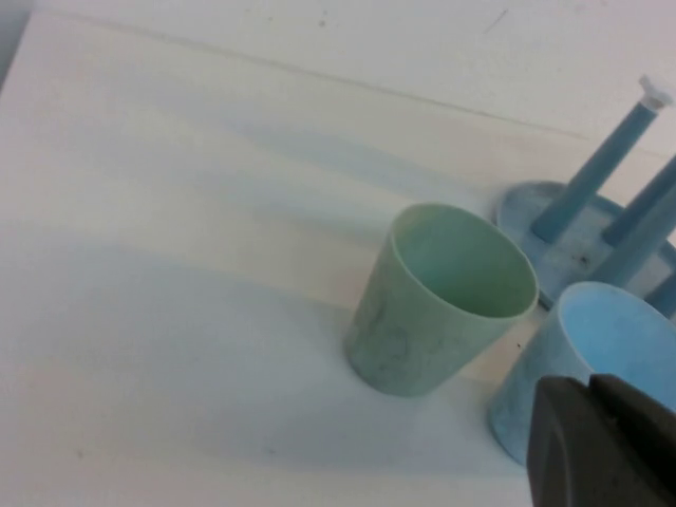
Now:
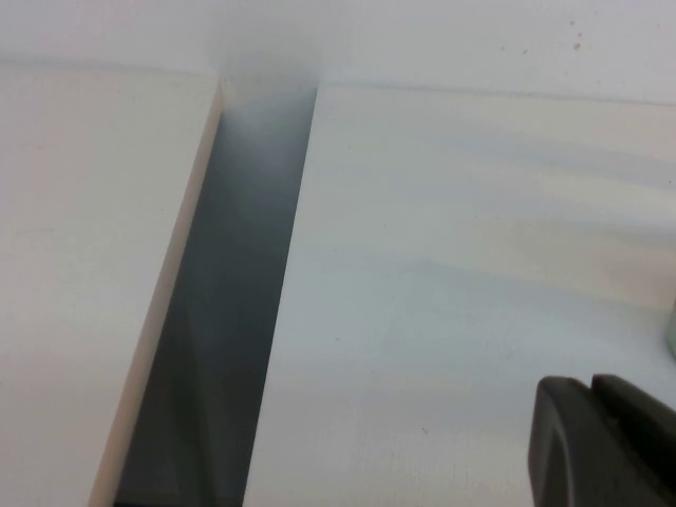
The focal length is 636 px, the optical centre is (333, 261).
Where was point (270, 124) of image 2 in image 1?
out of view
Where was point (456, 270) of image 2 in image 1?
[148, 266]
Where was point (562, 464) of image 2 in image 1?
on the gripper
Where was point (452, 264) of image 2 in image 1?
[144, 258]
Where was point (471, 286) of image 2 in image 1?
[161, 285]
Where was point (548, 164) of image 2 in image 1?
[265, 149]
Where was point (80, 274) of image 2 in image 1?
out of view
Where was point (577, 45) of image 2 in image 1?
[307, 25]
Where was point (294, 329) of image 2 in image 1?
out of view
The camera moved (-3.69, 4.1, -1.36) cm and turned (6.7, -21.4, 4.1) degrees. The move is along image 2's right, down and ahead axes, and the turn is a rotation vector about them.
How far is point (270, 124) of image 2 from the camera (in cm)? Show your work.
Same point in image 1: out of view, so can't triangulate
Estimated depth ≈ 58.4 cm
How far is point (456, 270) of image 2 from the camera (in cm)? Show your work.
Same point in image 1: (148, 266)
Lens distortion: small
Corrected for the turn = (148, 266) rotated by (-6.7, 21.4, -4.1) degrees = (394, 345)
Parallax in y = 345 - 270 = 75 px
Pixels from centre = 345 - 261 = 84 px
Depth = (focal length * move down - pixels from centre * move ahead) / parallax = (636 * 4.1 - 84 * (-1.36)) / 75 = (2607.6 - (-114.24)) / 75 = 2721.84 / 75 = 36.3 cm
